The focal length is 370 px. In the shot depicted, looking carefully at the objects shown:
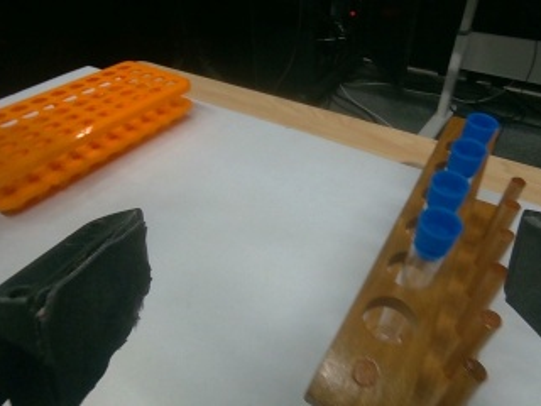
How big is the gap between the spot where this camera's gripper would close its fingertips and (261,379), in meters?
0.150

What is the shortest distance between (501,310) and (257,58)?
148.2 centimetres

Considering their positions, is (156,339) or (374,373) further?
(156,339)

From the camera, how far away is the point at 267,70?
1587 mm

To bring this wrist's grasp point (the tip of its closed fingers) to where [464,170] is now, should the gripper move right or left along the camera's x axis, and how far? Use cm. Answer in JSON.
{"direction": "right", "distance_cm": 8.1}

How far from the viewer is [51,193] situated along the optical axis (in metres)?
0.370

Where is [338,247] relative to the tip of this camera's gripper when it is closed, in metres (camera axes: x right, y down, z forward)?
(0.042, 0.030, 0.185)

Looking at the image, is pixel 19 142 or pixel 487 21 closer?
pixel 19 142

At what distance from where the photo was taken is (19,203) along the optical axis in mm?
340

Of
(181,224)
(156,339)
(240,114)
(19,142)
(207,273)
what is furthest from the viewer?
(240,114)

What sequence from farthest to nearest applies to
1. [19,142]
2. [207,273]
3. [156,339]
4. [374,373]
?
1. [19,142]
2. [207,273]
3. [156,339]
4. [374,373]

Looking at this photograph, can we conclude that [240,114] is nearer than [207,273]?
No

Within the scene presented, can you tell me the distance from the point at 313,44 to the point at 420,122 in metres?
0.600

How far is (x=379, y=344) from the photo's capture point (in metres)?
0.146

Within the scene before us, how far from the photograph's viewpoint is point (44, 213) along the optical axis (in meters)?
0.348

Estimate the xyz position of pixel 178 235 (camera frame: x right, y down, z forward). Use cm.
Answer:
(-7.8, 2.8, 31.7)

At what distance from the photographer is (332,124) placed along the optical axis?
485 millimetres

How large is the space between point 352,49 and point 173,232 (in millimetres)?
1904

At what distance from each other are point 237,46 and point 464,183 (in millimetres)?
1522

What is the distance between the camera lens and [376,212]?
1.068ft

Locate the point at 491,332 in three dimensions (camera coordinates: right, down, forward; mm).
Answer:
(101, 59, 163)

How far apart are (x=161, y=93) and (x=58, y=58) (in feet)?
3.310

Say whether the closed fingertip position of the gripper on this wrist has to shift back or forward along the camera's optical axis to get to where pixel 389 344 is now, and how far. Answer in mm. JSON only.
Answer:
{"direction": "forward", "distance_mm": 34}

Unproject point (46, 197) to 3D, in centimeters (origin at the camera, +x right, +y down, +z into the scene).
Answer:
(-21.8, -0.6, 36.7)

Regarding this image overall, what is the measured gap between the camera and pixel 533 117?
1629 mm

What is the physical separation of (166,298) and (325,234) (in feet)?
0.443

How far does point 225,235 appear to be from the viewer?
31.4 centimetres
